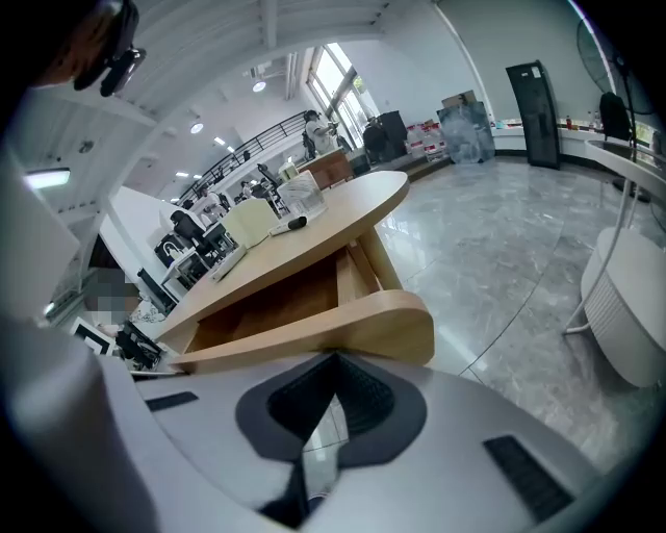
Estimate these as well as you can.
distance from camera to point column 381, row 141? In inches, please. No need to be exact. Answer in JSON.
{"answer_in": 89}
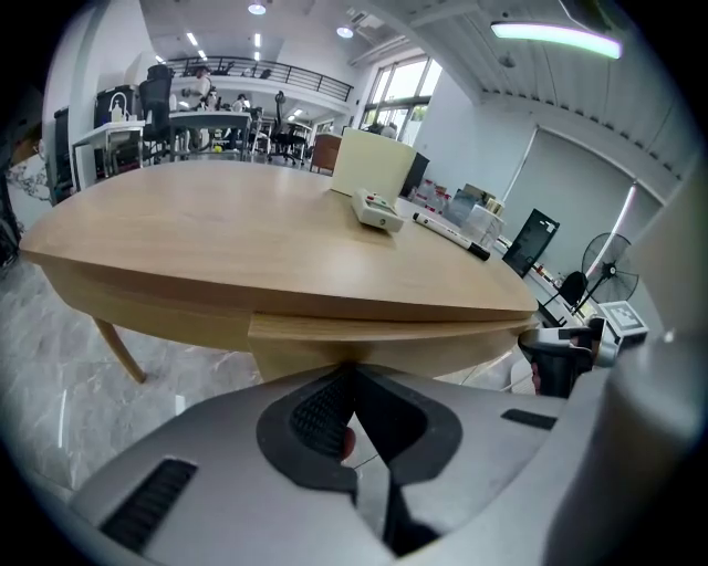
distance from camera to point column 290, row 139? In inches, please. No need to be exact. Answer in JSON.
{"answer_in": 81}
